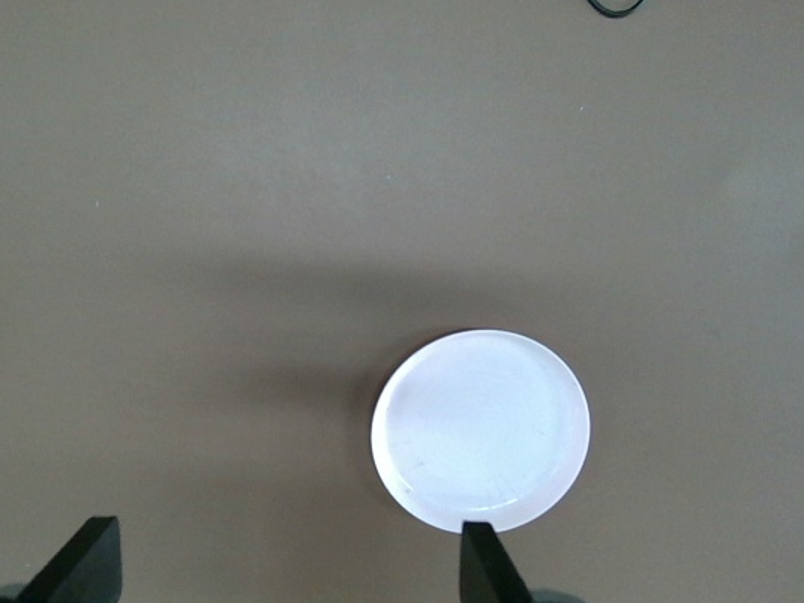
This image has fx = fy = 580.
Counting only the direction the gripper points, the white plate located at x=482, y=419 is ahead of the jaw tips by 34cm.
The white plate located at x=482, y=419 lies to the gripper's right.
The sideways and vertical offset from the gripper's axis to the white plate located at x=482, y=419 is 14cm right and 6cm down.
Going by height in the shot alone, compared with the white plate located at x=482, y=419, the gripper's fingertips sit lower.
